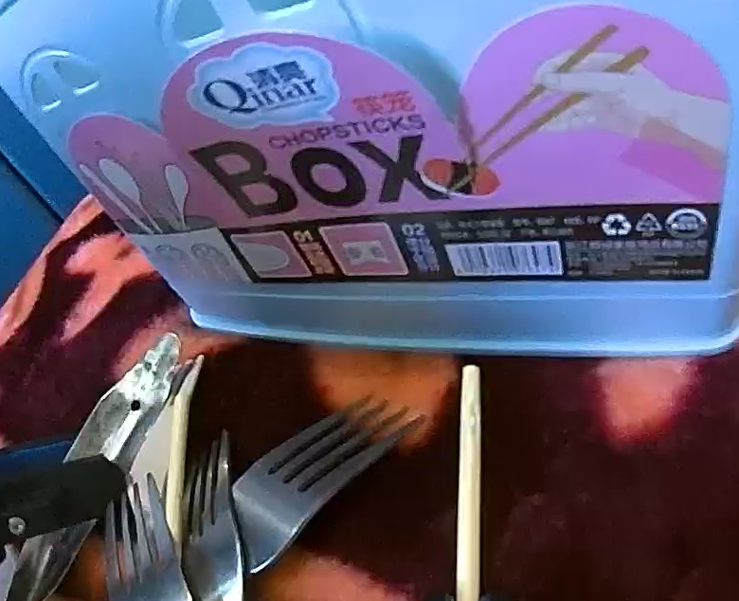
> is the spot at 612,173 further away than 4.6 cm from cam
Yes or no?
Yes
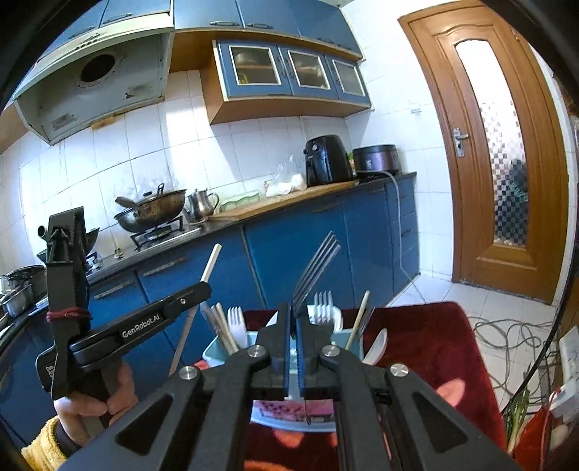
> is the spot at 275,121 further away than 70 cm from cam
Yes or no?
Yes
